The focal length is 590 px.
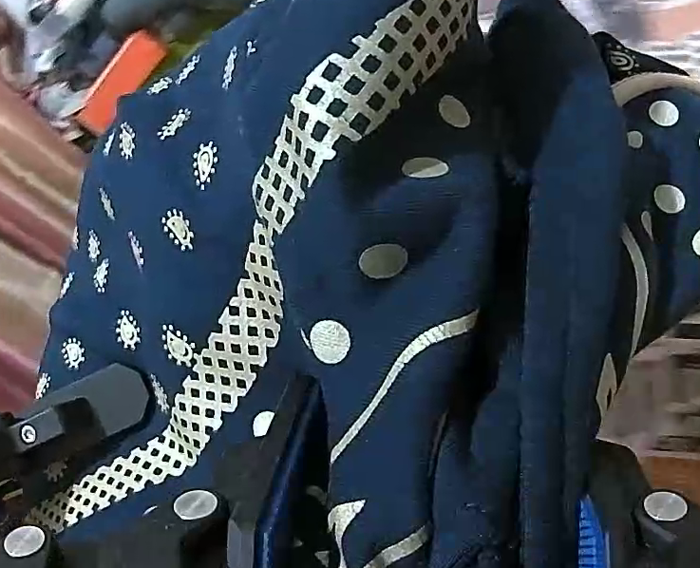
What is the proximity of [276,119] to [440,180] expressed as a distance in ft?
0.10

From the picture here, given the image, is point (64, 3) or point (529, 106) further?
point (64, 3)

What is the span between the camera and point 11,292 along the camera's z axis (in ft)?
5.03

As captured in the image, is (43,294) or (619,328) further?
(43,294)

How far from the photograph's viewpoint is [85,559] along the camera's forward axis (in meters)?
0.07

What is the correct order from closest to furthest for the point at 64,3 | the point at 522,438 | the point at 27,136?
the point at 522,438, the point at 64,3, the point at 27,136

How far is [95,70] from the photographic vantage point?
4.283 feet

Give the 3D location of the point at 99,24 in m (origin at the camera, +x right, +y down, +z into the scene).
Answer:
(-0.650, -0.635, 1.280)

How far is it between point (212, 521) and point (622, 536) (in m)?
0.06

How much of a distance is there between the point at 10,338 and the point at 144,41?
914 mm

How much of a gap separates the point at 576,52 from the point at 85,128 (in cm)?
170.2

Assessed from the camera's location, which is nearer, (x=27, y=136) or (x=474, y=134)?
(x=474, y=134)

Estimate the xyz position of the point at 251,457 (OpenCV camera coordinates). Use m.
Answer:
(-0.016, 0.028, 0.092)

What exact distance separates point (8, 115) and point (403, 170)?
6.003 ft

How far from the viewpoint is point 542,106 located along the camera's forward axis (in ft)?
0.32

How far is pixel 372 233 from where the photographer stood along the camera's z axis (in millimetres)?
93

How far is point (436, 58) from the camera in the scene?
0.09m

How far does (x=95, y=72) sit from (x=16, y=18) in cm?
74.4

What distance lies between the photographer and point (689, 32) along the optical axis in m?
0.32

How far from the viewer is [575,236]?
0.291 feet

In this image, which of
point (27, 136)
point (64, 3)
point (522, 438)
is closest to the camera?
point (522, 438)

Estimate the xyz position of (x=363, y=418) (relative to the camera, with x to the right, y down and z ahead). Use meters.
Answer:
(0.002, 0.022, 0.095)

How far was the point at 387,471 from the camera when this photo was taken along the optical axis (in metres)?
0.09
